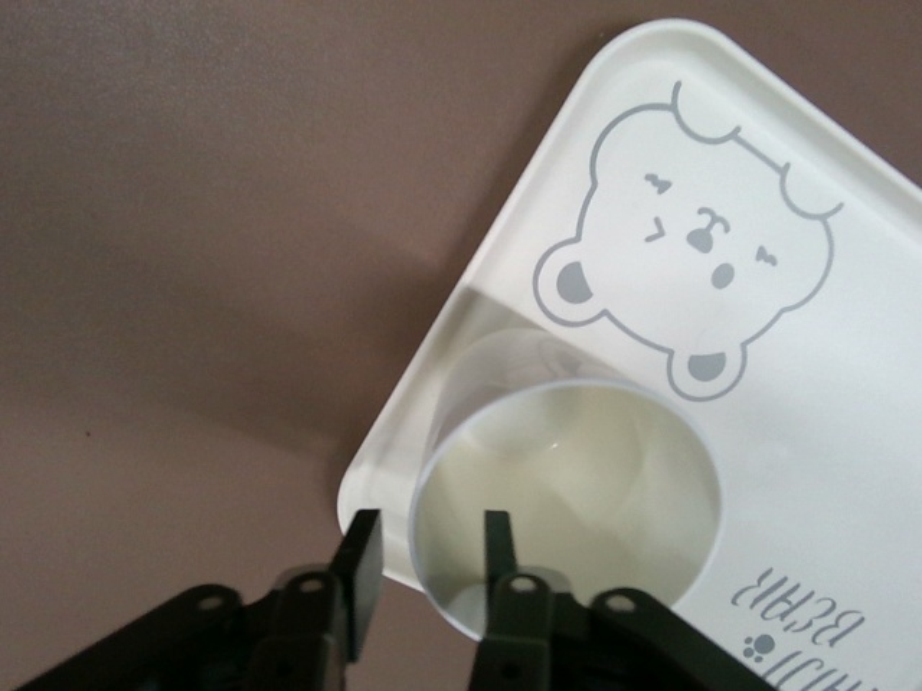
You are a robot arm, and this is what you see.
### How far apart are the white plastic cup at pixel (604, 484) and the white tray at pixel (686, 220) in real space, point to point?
97 millimetres

